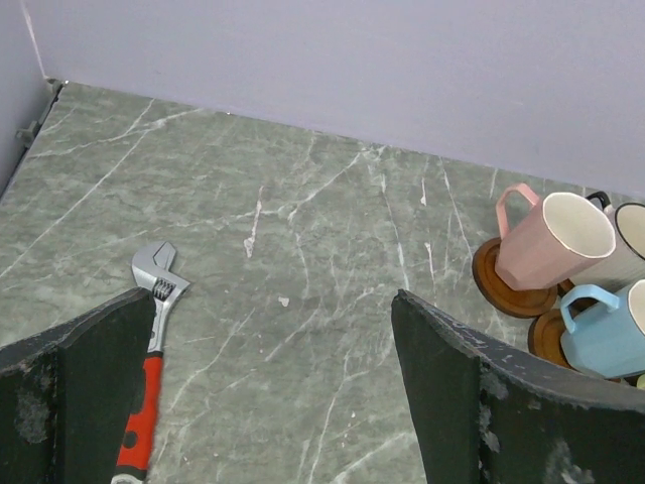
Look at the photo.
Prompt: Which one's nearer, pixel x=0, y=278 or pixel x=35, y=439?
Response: Pixel x=35, y=439.

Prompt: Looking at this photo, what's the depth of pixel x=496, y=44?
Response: 52.2 centimetres.

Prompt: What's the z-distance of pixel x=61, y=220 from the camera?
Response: 45.6 centimetres.

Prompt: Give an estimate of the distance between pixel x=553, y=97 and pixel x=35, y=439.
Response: 65.4 centimetres.

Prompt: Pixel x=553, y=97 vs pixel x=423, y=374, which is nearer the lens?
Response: Pixel x=423, y=374.

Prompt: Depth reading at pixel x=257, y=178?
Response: 55.6 centimetres.

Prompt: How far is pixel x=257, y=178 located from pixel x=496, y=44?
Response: 32.4 centimetres.

